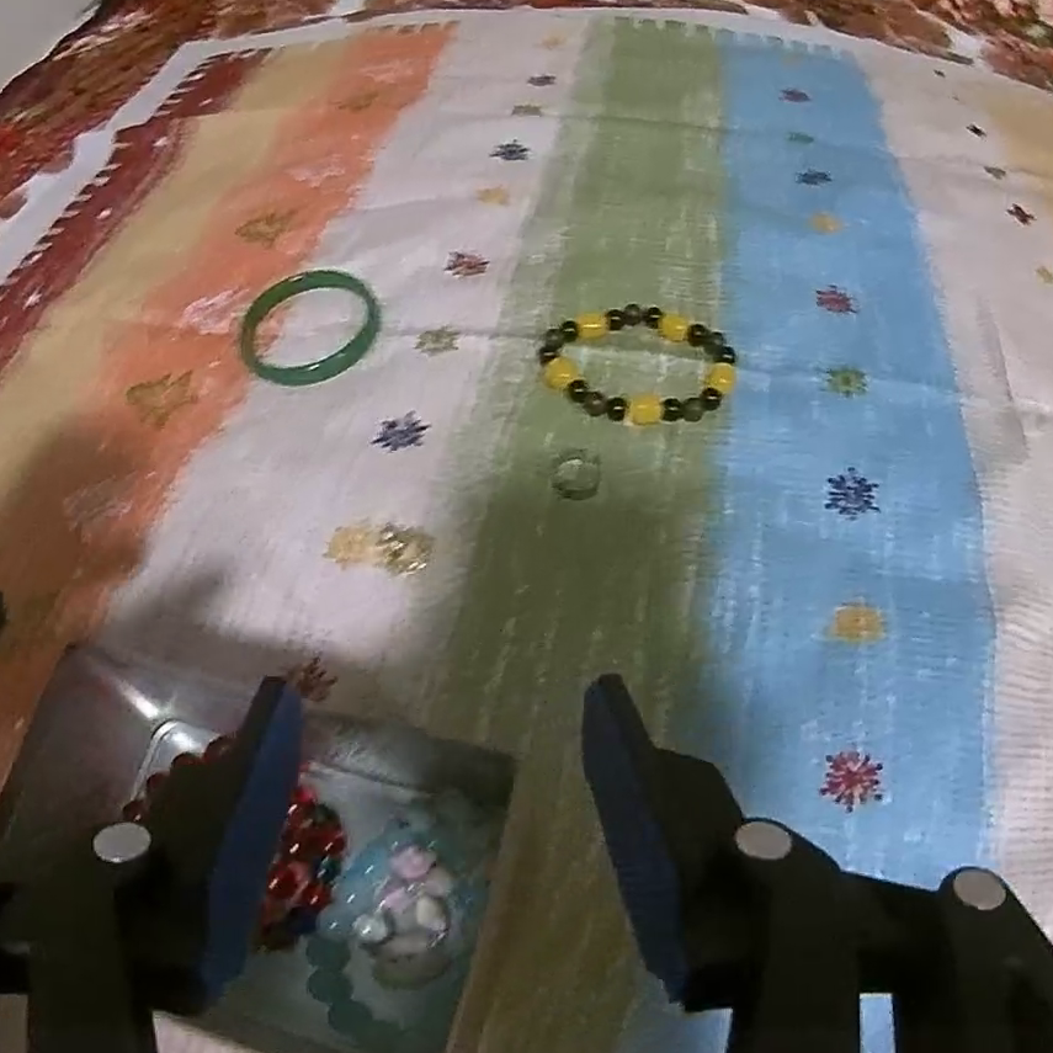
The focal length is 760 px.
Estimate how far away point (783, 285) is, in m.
0.340
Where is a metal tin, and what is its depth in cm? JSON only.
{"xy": [78, 742], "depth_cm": 21.2}
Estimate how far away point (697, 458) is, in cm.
29.3
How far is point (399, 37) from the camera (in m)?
0.572
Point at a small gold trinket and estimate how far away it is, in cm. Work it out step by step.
Pixel: (386, 547)
Edges: (331, 539), (432, 555)
Size in pixels = sqrt((432 - 331)**2 + (555 - 539)**2) = 102 px
Real size ~ 4.1 cm
Depth = focal length * real size / size in pixels = 760 * 4.1 / 102 = 30.5 cm
